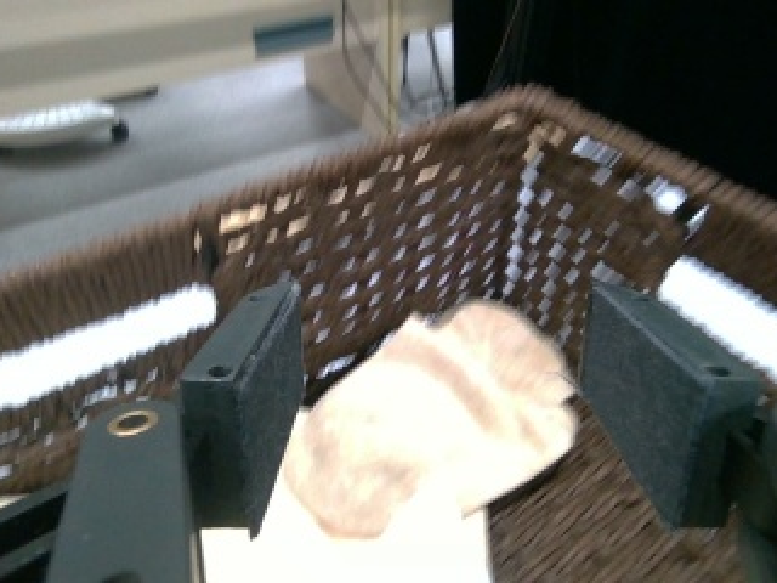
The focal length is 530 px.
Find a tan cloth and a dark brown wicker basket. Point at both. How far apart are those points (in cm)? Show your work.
Tan cloth: pixel (447, 419), depth ≈ 21.8 cm
Dark brown wicker basket: pixel (404, 229), depth ≈ 22.5 cm
Gap across the image ≈ 8.1 cm
Depth gap = 22.5 - 21.8 = 0.7 cm
Straight-line distance = √(gap across the image² + depth gap²) = √(8.1² + 0.7²) = 8.1 cm
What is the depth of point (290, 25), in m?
1.300
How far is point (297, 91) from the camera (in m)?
1.961
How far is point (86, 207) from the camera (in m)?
1.431
